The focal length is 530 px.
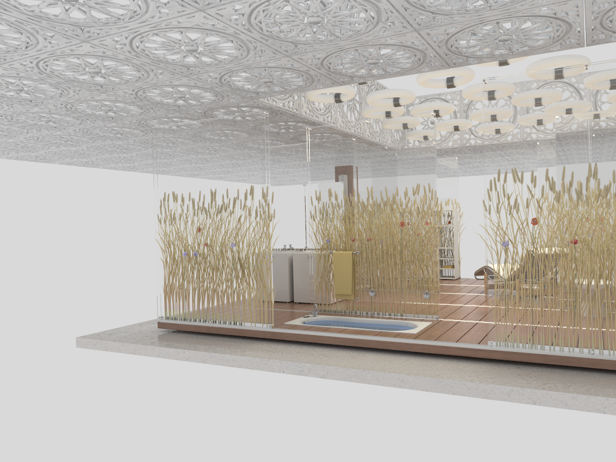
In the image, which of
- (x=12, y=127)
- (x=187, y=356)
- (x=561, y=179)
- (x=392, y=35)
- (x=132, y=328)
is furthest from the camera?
(x=12, y=127)

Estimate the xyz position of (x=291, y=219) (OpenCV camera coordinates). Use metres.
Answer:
(-0.28, -0.20, 9.07)

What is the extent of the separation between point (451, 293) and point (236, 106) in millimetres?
4812

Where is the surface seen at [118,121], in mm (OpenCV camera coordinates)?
(-2731, -1576, 7700)

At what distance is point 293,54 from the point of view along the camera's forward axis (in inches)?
192

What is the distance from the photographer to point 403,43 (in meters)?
4.65

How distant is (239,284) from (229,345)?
0.75 meters

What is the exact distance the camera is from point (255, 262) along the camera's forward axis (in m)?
6.46

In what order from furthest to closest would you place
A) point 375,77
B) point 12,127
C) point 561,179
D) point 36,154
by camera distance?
point 36,154 > point 12,127 > point 375,77 > point 561,179

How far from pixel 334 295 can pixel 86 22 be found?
4620 millimetres

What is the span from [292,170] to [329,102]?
1677 mm

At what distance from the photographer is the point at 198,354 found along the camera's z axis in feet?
19.8

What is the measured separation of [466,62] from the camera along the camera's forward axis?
17.3 ft

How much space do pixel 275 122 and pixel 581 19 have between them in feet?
15.3

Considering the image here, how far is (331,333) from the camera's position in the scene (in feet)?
19.8

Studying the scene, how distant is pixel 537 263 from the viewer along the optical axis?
4.98m

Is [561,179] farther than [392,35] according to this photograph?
Yes

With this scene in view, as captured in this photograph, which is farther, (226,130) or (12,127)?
(12,127)

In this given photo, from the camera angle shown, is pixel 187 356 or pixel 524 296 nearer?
pixel 524 296

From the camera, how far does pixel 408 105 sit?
1200 cm

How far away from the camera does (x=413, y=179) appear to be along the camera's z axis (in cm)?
679

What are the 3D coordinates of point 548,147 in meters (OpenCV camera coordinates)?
(2.21, -0.77, 4.91)

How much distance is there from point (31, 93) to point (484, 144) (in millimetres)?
4946
